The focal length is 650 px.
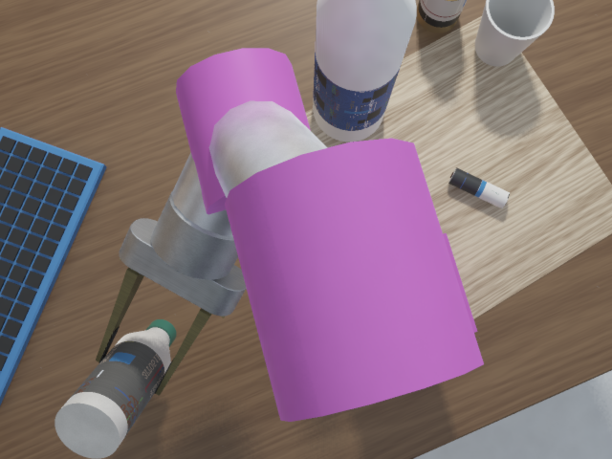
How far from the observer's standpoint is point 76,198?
0.76m

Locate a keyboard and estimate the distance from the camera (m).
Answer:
[2, 266], 0.744 m

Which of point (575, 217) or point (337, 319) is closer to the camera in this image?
point (337, 319)

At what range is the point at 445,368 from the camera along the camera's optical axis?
248 millimetres

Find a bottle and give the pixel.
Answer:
(116, 392)

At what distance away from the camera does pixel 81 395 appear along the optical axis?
0.55 metres

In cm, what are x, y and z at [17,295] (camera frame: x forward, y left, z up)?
(74.1, 32.0, -7.4)

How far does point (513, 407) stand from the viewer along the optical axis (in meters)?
0.73

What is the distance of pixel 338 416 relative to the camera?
731 millimetres

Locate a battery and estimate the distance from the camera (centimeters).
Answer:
[479, 187], 75.9 centimeters

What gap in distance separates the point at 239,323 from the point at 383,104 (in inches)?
11.60

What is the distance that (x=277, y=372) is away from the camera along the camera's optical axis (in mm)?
266

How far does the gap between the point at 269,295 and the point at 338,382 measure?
4.6cm

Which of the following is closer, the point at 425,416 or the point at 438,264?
the point at 438,264

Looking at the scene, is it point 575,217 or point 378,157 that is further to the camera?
point 575,217

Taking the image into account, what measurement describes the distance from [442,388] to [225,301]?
318 millimetres

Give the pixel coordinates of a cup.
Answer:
[513, 23]

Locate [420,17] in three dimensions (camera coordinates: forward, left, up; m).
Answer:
(0.811, -0.143, 0.265)

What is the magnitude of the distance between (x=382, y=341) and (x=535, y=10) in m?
0.64

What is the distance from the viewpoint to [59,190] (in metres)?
0.76

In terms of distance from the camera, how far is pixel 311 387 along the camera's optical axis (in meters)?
0.25
